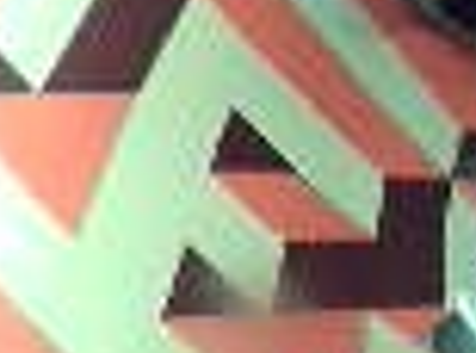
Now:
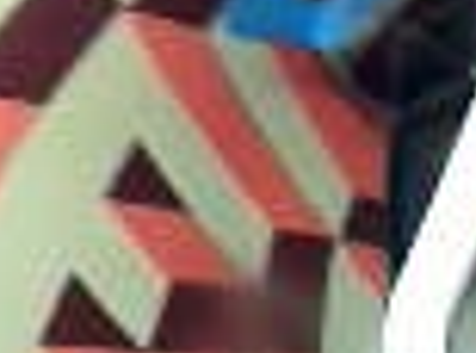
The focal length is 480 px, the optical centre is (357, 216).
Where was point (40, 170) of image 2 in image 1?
[141, 154]
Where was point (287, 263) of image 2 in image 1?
[400, 208]
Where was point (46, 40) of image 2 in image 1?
[128, 30]
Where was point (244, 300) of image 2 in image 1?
[360, 249]
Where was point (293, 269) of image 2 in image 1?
[407, 213]
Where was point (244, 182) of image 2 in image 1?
[346, 132]
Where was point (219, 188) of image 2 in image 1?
[322, 142]
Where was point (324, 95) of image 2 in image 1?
[415, 33]
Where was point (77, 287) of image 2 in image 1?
[193, 261]
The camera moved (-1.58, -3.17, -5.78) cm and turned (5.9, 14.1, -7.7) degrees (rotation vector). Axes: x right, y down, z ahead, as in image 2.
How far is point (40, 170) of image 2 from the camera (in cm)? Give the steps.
Match in image 1: (141, 154)
Lens distortion: too large to triangulate
Depth by eye ≈ 135.7 cm
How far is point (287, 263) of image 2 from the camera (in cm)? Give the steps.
Match in image 1: (400, 208)
Lens distortion: small
Without the rotation = (400, 208) rotated by (-5.9, -14.1, 7.7) degrees = (279, 256)
Parallax in x = 279 − 287 = -8 px, too small to triangulate
Depth by eye ≈ 183.4 cm
